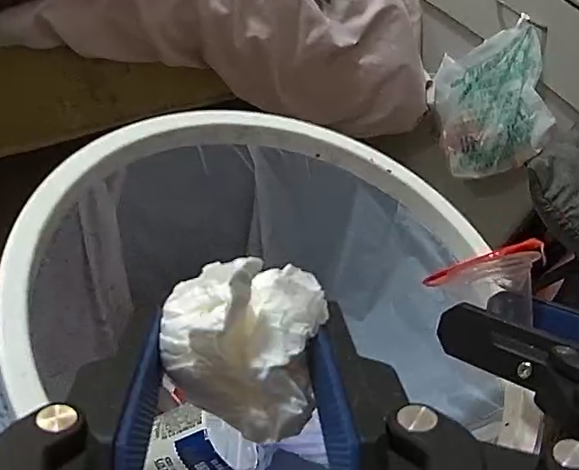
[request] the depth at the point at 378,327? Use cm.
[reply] 31.5 centimeters
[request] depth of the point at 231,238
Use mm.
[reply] 327 millimeters
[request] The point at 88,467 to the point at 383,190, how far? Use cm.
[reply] 25.1 centimeters
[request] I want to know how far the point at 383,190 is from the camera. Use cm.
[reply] 30.1 centimeters
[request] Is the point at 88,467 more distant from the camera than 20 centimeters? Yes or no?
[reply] no
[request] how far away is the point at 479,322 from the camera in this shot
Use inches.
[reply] 6.4 inches
